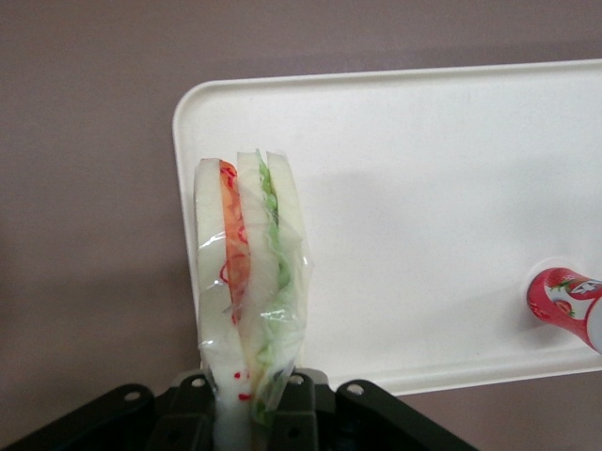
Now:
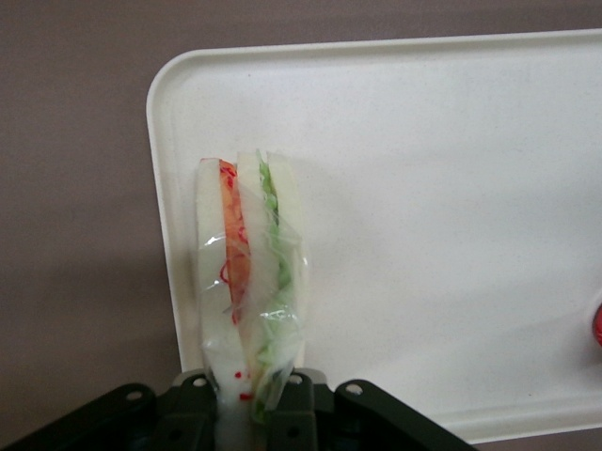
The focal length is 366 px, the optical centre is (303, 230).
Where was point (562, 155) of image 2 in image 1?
[498, 160]
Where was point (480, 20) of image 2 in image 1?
[430, 56]
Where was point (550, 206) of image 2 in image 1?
[490, 200]
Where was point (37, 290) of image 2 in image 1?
[85, 266]
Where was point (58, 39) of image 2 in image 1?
[107, 73]
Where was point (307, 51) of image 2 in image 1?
[295, 80]
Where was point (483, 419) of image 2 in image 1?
[440, 373]
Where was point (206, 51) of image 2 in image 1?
[218, 81]
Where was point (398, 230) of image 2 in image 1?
[368, 219]
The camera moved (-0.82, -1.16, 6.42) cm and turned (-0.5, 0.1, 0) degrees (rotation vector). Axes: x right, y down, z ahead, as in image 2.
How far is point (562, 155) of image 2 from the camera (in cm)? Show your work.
Match in image 1: (498, 160)
Lens distortion: small
Corrected for the turn = (498, 160) rotated by (0.5, -0.1, 0) degrees = (498, 157)
Parallax in x = 498 − 562 = -64 px
Pixels from centre = 498 − 303 = 195 px
Depth = (focal length × move right − pixels from centre × move ahead) / parallax = (366 × (-0.82) − 195 × 6.42) / (-64) = (-300.12 − 1251.9) / (-64) = -1552.02 / (-64) = 24.3 cm
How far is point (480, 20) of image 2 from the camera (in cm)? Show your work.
Match in image 1: (430, 56)
Lens distortion: small
Corrected for the turn = (430, 56) rotated by (0.5, -0.1, 0) degrees = (430, 52)
Parallax in x = 430 − 480 = -50 px
Pixels from centre = 430 − 303 = 127 px
Depth = (focal length × move right − pixels from centre × move ahead) / parallax = (366 × (-0.82) − 127 × 6.42) / (-50) = (-300.12 − 815.34) / (-50) = -1115.46 / (-50) = 22.3 cm
